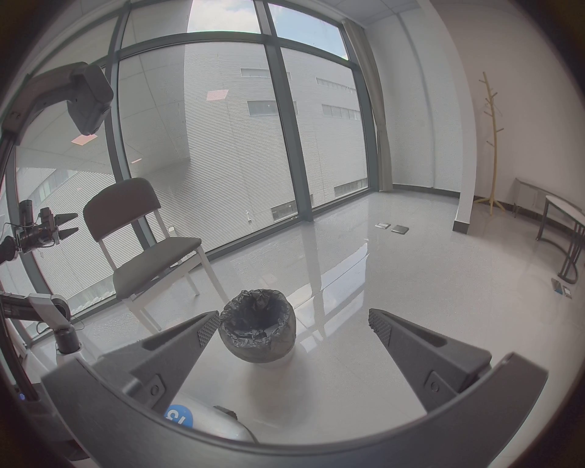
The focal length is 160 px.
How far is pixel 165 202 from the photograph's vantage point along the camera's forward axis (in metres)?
1.043

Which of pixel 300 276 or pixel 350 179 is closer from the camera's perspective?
pixel 300 276

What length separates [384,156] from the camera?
2.035 meters

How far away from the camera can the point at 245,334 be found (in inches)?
16.46

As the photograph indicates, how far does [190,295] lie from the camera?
2.981 feet

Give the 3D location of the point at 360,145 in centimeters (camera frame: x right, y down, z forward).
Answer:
(103.7, -134.1, 208.9)

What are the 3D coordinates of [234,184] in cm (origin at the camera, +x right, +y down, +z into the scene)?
(-51.5, -44.8, 133.2)

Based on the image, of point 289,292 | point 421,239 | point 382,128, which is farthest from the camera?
point 382,128

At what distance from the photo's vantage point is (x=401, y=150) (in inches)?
77.18

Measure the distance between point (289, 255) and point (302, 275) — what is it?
0.265m

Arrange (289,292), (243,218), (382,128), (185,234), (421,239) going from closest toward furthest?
(289,292) → (421,239) → (185,234) → (243,218) → (382,128)

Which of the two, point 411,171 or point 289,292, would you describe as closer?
point 289,292

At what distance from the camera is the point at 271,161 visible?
4.816 feet

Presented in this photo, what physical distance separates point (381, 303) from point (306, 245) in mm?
723

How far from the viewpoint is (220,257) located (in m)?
1.320

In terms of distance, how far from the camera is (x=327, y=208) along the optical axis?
1875 mm

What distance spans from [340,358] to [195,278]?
3.652ft

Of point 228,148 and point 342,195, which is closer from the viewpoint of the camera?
point 228,148

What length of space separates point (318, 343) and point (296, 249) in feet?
2.453

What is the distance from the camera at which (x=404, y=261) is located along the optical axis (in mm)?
845

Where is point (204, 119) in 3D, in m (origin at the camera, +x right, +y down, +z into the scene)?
(-0.733, -0.961, 1.033)

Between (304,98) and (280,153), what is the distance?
752 mm

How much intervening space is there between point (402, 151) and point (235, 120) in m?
2.374
